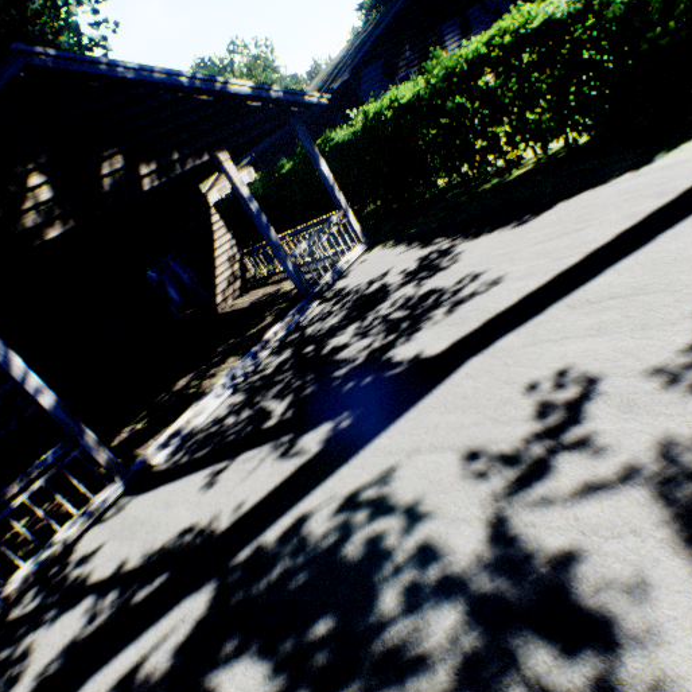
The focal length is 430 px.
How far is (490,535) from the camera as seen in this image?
3.16 m

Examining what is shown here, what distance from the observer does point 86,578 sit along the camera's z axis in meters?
5.32

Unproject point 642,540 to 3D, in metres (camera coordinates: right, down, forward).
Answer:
(1.75, 1.14, 2.65)

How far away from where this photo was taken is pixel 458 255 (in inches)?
302

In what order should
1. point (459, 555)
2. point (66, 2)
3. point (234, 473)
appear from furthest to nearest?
point (66, 2)
point (234, 473)
point (459, 555)

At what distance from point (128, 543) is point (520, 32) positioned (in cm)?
998

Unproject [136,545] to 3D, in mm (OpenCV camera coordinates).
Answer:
(-2536, 2394, 5343)

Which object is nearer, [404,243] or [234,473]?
[234,473]

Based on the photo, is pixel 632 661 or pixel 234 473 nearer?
pixel 632 661

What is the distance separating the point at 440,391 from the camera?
4763 mm

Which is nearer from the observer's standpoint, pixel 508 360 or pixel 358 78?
pixel 508 360

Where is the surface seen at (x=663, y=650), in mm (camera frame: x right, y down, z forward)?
(1548, 1480, 2231)

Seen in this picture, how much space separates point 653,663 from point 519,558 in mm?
817

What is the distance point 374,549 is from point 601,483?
1.74 meters

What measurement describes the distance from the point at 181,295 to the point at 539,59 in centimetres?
1518

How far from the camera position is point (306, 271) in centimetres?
1210

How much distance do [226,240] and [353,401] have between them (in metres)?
10.2

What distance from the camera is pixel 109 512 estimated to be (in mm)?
6419

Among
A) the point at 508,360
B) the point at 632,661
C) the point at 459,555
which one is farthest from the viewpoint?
the point at 508,360

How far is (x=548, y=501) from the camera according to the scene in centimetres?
314

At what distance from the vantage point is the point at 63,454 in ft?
31.2

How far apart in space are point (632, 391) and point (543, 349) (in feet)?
3.40

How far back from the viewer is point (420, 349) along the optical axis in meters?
5.69
